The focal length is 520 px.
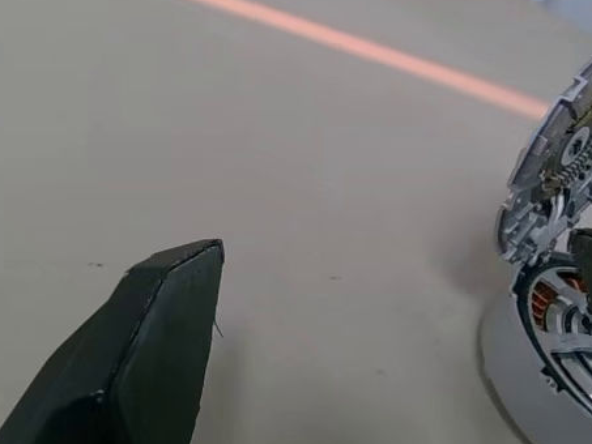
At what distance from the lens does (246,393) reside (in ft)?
0.491

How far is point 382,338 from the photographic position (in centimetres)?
18.2

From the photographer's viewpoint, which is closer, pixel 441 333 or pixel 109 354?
pixel 109 354

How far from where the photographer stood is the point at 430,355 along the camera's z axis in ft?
0.602

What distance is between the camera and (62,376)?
0.211ft

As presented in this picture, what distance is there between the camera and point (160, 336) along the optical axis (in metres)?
0.074

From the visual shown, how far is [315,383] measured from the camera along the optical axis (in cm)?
16.0

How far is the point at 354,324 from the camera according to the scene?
183 millimetres

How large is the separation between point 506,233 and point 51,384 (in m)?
0.139

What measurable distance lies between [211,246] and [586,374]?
118 mm

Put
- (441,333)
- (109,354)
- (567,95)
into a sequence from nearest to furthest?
(109,354)
(567,95)
(441,333)

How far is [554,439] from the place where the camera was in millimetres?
150

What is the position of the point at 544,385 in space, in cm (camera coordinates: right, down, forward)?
(7.3, 4.8, 14.9)

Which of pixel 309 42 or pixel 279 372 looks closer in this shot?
pixel 279 372

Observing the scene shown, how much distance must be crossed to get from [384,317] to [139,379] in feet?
0.441

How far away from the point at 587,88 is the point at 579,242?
0.217ft

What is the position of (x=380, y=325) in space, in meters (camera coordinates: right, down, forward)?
(0.031, 0.037, 0.187)

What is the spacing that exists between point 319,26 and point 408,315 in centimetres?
27.1

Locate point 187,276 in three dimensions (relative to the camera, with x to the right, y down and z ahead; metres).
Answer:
(-0.017, 0.009, 0.087)

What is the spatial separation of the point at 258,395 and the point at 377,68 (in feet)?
0.906

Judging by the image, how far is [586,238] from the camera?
3.80 inches

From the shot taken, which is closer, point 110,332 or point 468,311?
point 110,332

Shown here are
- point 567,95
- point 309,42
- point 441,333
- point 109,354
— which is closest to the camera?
point 109,354
